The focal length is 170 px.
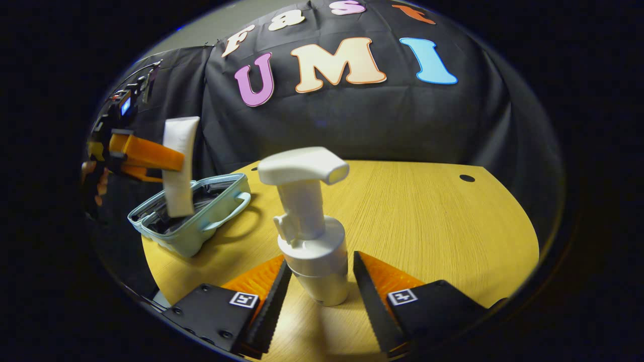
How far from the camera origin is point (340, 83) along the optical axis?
0.502m

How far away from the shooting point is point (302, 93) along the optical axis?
22.48 inches

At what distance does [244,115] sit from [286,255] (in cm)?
88.7

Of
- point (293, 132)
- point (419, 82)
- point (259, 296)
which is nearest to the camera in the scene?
point (259, 296)

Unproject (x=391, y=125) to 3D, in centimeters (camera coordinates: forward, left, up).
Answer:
(52.3, -25.5, 25.5)

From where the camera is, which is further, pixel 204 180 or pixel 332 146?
pixel 332 146

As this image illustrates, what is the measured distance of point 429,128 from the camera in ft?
1.531

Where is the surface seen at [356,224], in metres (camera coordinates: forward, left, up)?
(0.285, -0.063, -0.082)

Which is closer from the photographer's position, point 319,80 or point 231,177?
point 231,177

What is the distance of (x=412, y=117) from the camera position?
474 mm

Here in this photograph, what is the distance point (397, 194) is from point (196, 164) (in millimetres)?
1202

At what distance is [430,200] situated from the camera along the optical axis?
1.005 feet

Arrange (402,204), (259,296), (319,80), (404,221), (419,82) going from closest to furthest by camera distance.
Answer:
(259,296) → (404,221) → (402,204) → (419,82) → (319,80)

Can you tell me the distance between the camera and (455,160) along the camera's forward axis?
477mm

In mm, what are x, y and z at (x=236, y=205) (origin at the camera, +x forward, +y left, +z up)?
(375, 225, -60)

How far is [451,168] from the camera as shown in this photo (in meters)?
0.456

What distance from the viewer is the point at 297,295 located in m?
0.159

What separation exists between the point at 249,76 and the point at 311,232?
91.5 cm

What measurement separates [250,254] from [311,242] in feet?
0.703

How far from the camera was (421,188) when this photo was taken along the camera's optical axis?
36.5 centimetres

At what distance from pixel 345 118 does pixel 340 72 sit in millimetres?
225

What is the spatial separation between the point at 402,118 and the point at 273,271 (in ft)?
2.036

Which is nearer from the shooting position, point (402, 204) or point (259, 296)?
point (259, 296)
